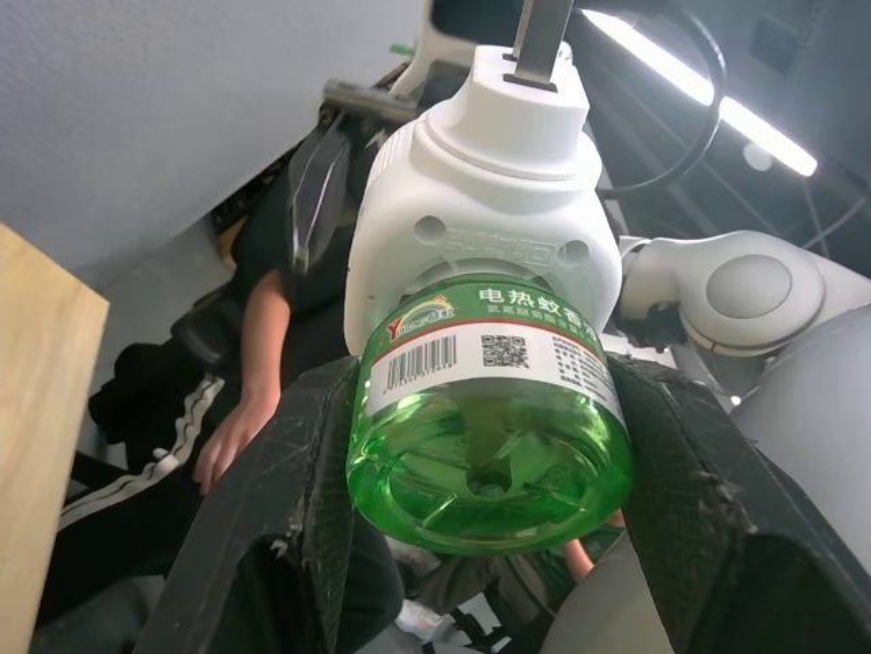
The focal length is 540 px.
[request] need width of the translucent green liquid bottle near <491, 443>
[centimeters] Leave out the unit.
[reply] 3.8
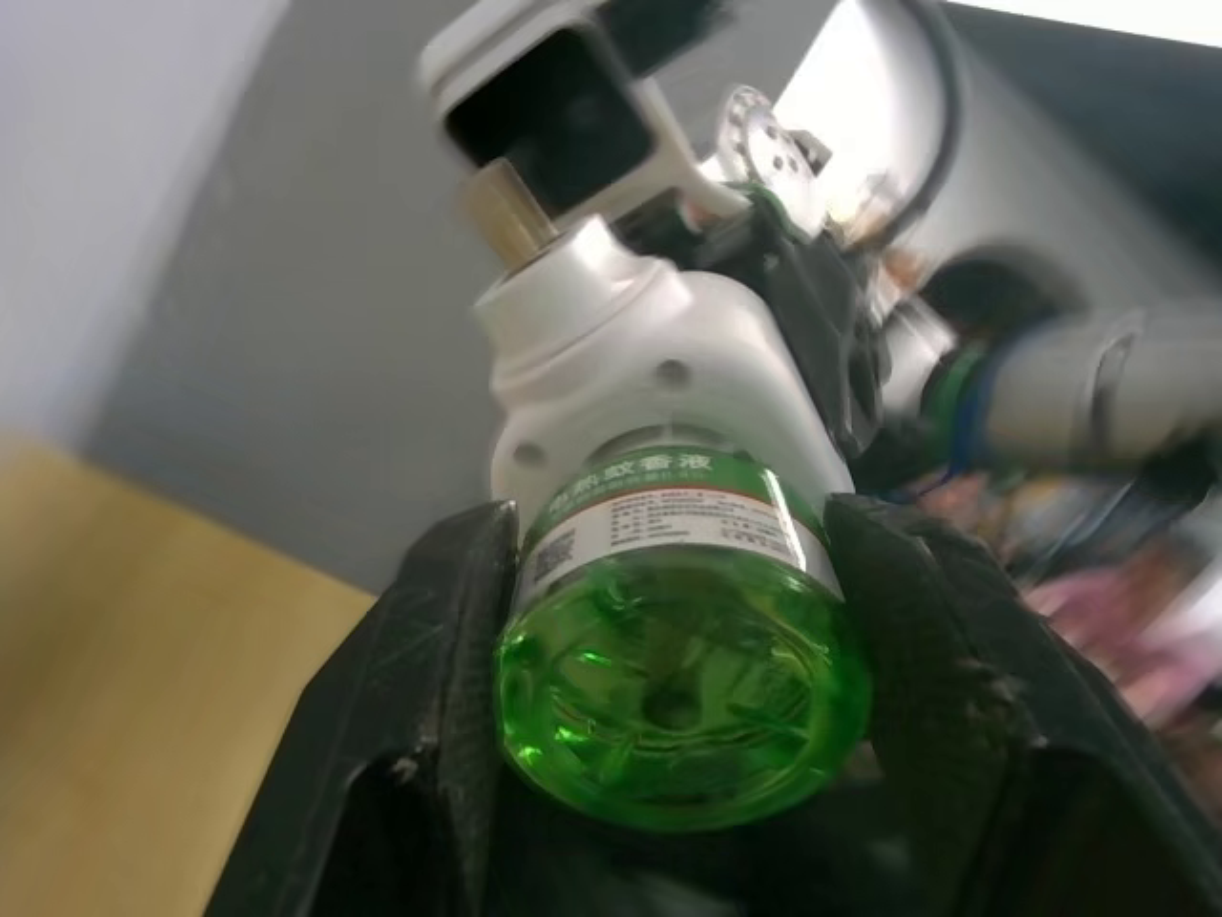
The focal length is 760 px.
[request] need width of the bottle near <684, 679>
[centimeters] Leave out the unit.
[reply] 3.8
